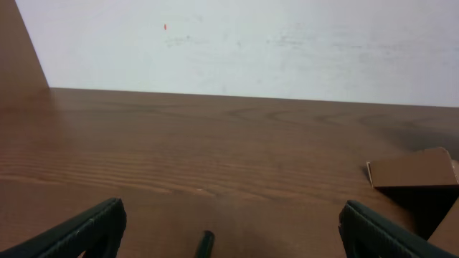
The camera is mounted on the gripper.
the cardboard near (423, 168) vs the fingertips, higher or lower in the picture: higher
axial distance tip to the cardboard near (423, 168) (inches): 5.9
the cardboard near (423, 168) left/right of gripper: right
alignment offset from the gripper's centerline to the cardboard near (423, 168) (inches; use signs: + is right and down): 8.7, 3.4
